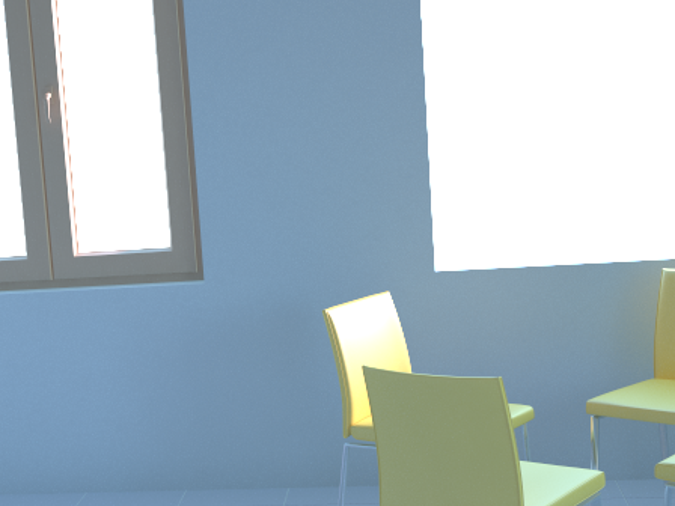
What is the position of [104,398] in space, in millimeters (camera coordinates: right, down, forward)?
(-795, 499, 4517)

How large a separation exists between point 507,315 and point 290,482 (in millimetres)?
912

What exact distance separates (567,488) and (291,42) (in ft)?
6.00

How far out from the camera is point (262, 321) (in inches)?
175

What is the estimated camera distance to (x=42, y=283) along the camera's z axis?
4.55 m

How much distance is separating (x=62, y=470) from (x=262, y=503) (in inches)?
29.0

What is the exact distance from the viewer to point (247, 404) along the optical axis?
450cm

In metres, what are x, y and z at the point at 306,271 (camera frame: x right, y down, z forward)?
(-0.10, 0.06, 4.43)

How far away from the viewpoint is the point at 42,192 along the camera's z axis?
449 centimetres

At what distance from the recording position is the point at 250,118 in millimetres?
4371

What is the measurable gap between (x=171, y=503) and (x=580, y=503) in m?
1.65

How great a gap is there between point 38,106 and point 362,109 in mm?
1100

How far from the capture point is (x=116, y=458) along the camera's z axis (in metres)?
4.54

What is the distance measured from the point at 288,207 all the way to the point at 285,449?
820mm

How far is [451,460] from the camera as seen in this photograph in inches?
118

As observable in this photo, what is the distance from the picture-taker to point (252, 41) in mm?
4339

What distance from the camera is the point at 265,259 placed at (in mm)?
4432

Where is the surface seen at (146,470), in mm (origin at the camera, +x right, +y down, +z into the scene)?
(-653, 749, 4545)
